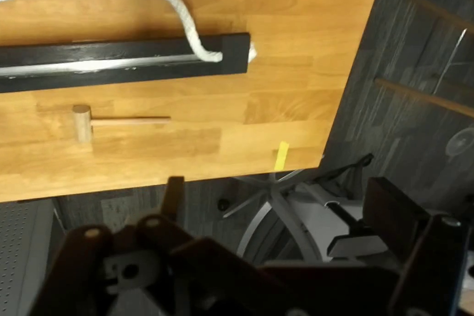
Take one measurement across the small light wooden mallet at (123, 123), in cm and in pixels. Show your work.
Physical size ≈ 16.8 cm
Opposite edges: (74, 123), (164, 123)
Apparent size = 164 − 74 = 90 px
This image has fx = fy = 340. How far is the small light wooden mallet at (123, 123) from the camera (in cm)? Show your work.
Depth = focal length × physical size ÷ apparent size = 340 × 16.8 ÷ 90 = 63.5 cm
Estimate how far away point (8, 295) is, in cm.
112.0
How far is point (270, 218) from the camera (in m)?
1.292
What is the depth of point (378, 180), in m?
0.150
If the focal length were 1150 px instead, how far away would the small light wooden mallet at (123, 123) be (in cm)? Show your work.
Depth = focal length × physical size ÷ apparent size = 1150 × 16.8 ÷ 90 = 214.7 cm
